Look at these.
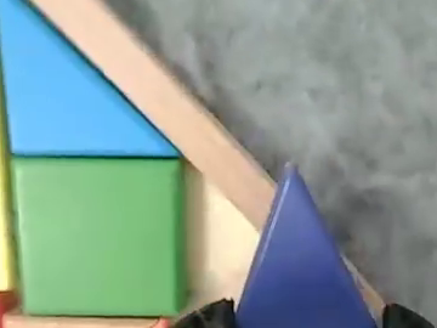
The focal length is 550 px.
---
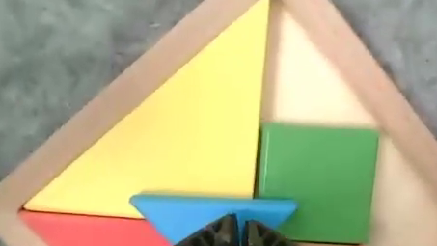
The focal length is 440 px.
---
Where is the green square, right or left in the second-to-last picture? left
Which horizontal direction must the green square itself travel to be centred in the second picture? left
